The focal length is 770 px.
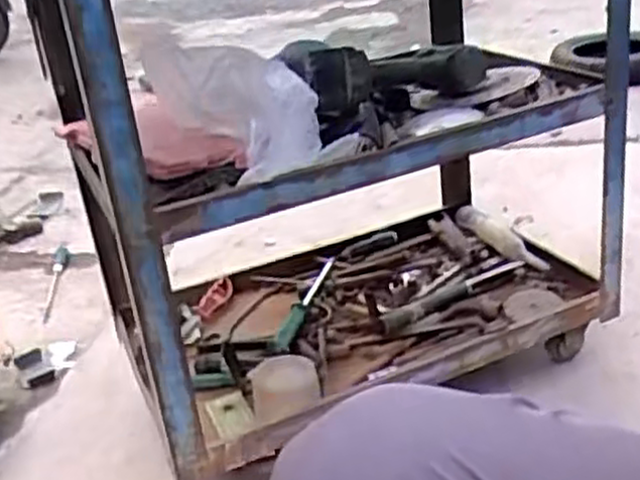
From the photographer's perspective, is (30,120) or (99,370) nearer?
(99,370)

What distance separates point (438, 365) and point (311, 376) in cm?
16.8

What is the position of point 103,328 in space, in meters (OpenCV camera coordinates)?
(-0.392, 0.159, 1.409)

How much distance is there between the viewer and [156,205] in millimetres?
782

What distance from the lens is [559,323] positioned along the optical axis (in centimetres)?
106.5

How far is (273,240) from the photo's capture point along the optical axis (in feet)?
5.219

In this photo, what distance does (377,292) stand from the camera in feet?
3.930

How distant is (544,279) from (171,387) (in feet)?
1.993

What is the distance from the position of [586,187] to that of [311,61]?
0.869 m

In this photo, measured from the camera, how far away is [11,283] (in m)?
1.608

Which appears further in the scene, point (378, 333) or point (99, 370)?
point (99, 370)

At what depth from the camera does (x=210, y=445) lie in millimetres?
894

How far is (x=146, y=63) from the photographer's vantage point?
84.6cm

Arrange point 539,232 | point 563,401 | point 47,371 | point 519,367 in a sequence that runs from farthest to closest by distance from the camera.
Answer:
point 539,232 > point 47,371 > point 519,367 > point 563,401

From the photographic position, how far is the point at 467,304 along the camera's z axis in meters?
1.124

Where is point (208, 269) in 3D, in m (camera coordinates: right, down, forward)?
(-0.229, 0.060, 1.589)

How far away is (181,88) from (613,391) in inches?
27.55

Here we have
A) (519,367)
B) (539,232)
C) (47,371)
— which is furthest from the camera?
(539,232)

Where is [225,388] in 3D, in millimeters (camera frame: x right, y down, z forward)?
(-126, 197, 1042)

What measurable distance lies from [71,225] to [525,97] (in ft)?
3.994

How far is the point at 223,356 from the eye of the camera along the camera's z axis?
106.9cm

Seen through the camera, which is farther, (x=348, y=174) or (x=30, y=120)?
(x=30, y=120)

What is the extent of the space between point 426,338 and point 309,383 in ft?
0.645
